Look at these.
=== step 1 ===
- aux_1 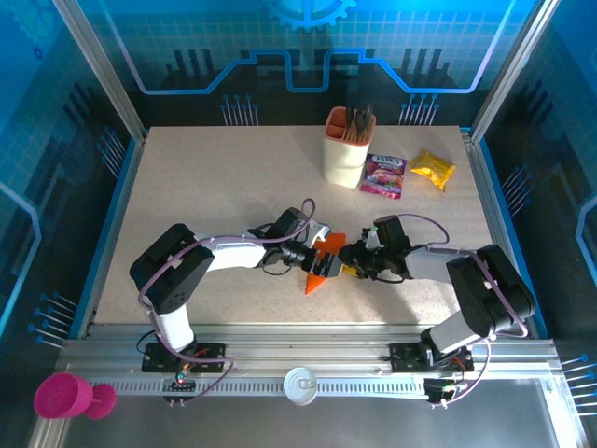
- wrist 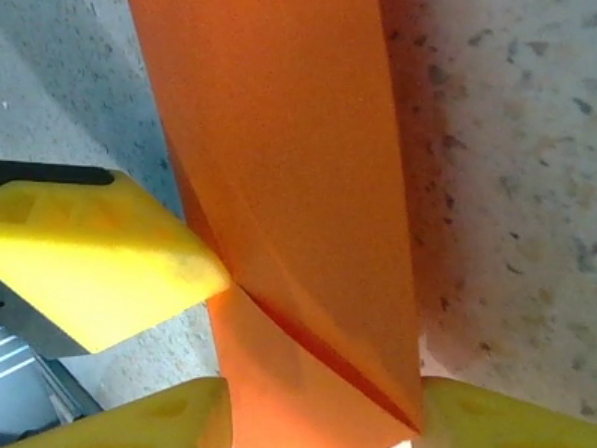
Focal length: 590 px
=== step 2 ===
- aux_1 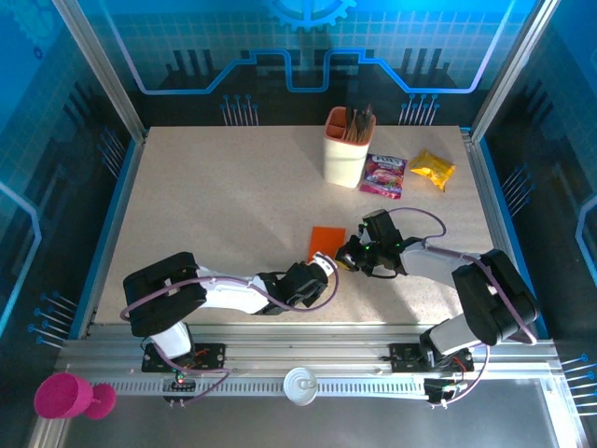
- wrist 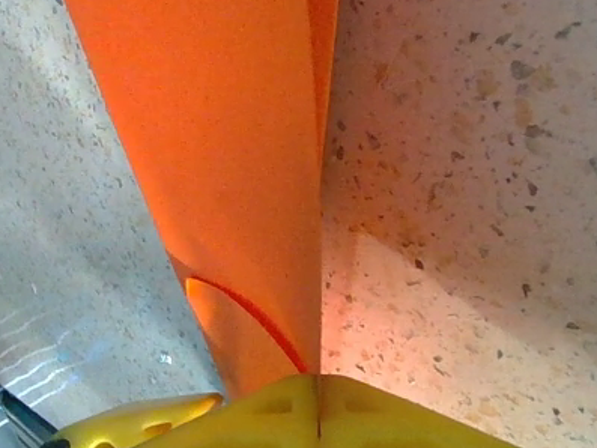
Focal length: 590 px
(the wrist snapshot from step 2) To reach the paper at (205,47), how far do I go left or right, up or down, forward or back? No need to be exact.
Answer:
Left: 22 millimetres, up: 46 millimetres, forward: 46 millimetres
